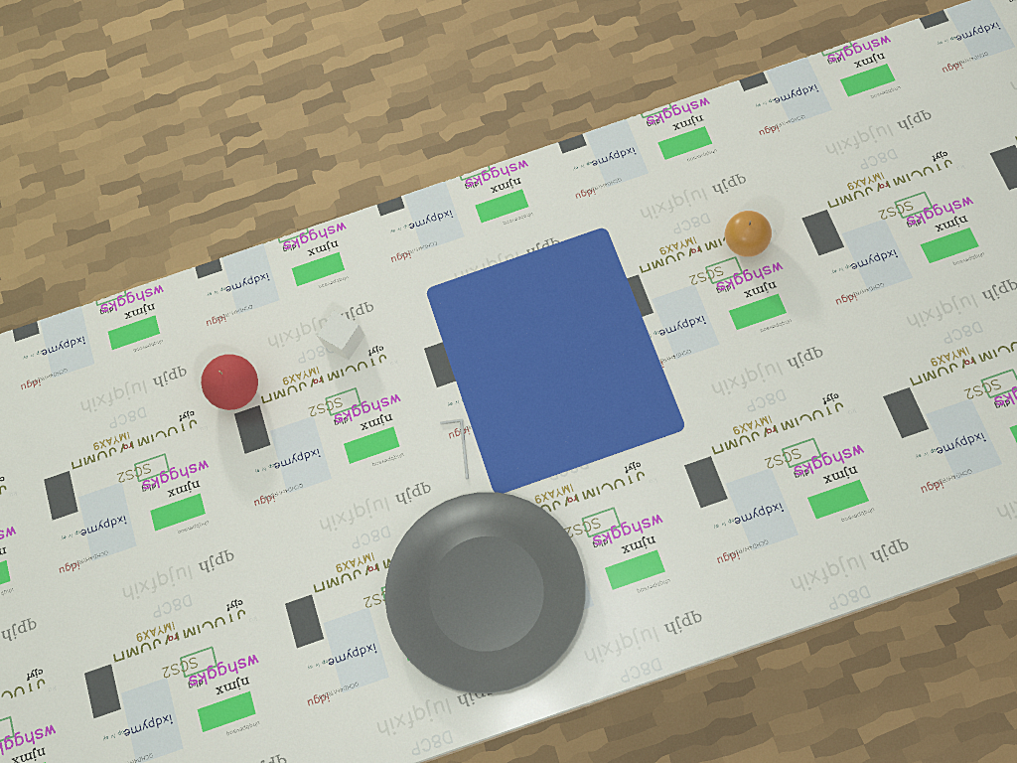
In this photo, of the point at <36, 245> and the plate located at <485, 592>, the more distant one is the point at <36, 245>.
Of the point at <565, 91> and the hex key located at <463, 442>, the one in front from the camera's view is the hex key located at <463, 442>.
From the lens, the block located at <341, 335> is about 1.85 m away.
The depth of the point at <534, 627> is 1.73 m.
